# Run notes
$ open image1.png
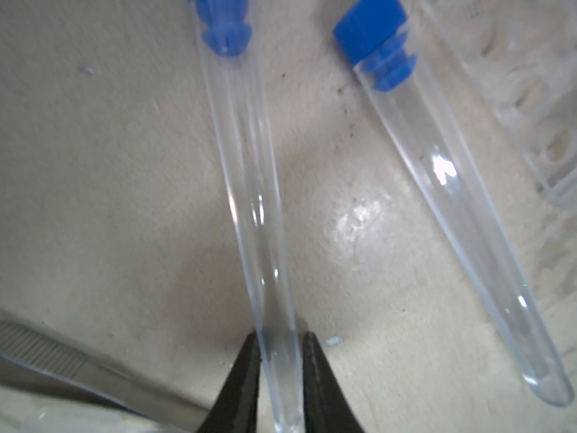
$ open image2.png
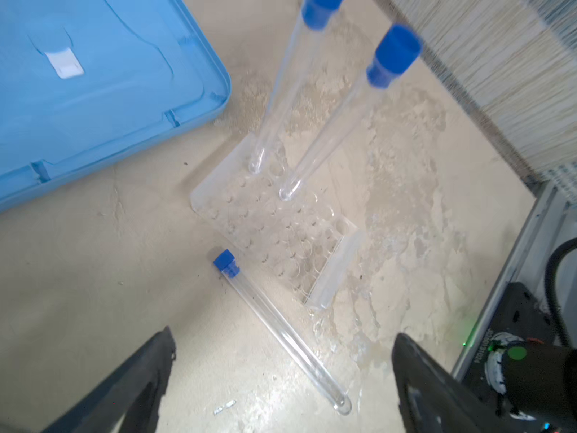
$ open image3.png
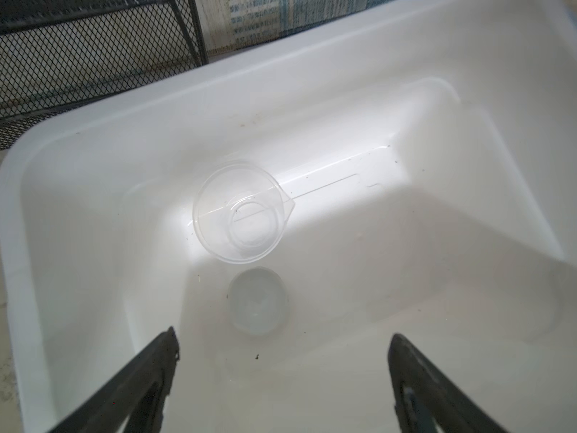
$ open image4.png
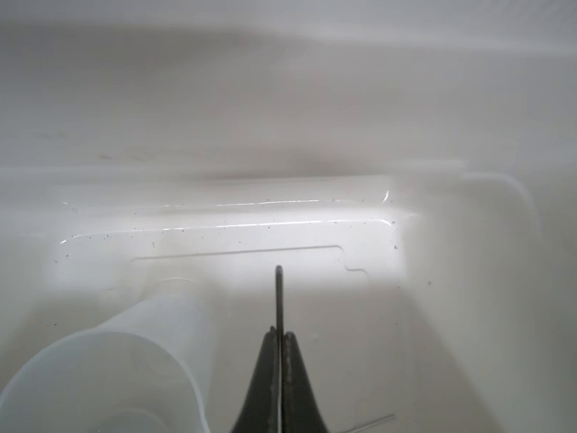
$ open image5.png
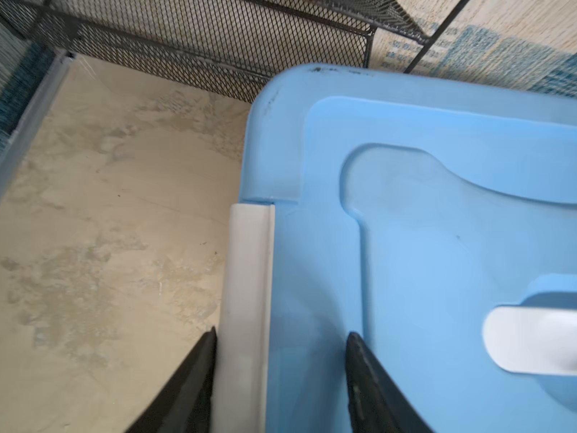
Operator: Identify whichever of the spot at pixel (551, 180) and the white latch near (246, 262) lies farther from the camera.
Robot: The spot at pixel (551, 180)
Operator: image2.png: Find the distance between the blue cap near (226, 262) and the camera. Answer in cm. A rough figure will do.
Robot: Around 20 cm
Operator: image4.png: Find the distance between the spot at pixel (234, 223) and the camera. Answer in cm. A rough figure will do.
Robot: Around 19 cm
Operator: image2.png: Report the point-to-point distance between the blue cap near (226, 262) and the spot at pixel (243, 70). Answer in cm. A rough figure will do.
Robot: Around 20 cm
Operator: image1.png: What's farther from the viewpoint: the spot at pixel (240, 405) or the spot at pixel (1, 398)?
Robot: The spot at pixel (1, 398)
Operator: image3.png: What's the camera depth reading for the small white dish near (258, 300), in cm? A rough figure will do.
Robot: Around 26 cm
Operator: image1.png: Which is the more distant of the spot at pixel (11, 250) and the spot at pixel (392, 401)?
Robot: The spot at pixel (392, 401)
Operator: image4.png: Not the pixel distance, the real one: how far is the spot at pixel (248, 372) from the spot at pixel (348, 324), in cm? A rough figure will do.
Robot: Around 9 cm
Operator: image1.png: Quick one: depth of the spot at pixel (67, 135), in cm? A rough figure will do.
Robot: Around 7 cm
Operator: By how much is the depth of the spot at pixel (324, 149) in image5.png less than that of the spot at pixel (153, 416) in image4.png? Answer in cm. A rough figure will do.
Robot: 5 cm
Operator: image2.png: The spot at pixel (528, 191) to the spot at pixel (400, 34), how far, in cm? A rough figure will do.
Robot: Around 43 cm
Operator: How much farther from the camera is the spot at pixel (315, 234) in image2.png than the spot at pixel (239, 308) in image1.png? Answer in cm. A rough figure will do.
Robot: 15 cm
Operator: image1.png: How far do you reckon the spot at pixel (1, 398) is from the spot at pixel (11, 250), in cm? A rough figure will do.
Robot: Around 7 cm
